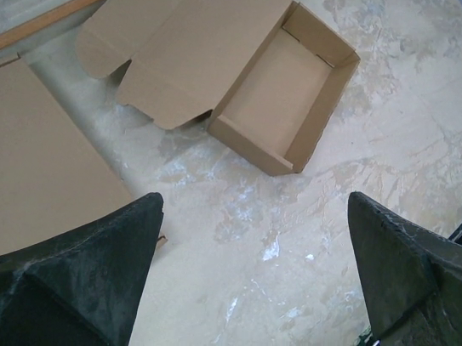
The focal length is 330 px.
Input: Give the depth of the paper box at pixel column 58, row 186 relative to the camera.
Output: 26.5 cm
Input: Side of the paper box at pixel column 58, row 186 with respect to the end effector: left or right?
Output: left
